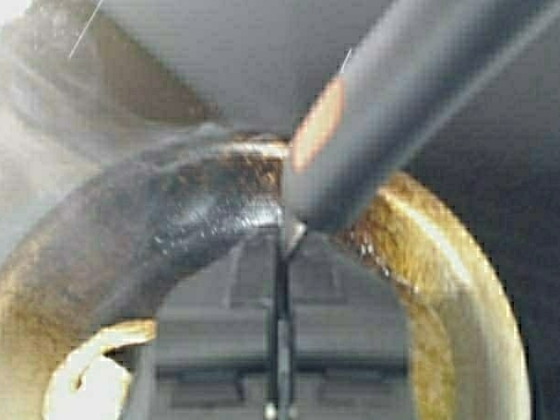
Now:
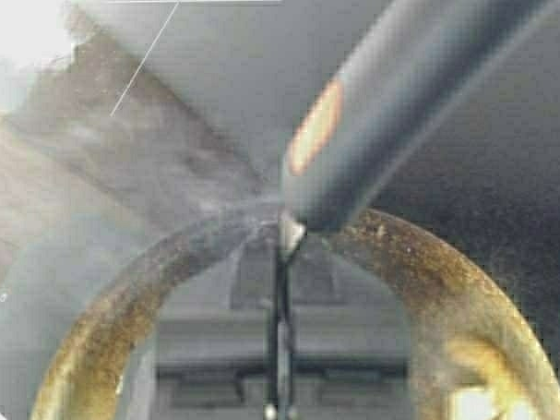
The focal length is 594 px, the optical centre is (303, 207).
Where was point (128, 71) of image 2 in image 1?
[85, 12]
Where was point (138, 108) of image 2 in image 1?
[96, 46]
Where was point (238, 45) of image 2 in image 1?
out of view
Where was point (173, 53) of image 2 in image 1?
out of view
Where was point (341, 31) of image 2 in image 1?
out of view
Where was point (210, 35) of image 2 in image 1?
out of view
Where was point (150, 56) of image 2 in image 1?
out of view
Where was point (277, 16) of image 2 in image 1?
out of view
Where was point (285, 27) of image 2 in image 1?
out of view
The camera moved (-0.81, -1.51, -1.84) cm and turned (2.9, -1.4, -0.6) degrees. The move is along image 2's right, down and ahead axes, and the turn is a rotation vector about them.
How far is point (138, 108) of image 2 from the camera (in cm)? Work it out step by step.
Same point in image 1: (96, 46)
Lens distortion: small
Without the rotation = (96, 46) rotated by (-2.9, 1.4, 0.6) degrees = (116, 77)
Parallax in y = 77 - 108 = -31 px
Pixels from centre = 77 - 207 = -130 px
Depth = (focal length * move down - pixels from centre * move ahead) / parallax = (594 * (-1.51) - (-130) * (-1.84)) / (-31) = (-896.94 - 239.2) / (-31) = -1136.14 / (-31) = 36.6 cm
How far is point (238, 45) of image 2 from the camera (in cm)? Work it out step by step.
Same point in image 1: out of view, so can't triangulate
Depth by eye: about 34.3 cm
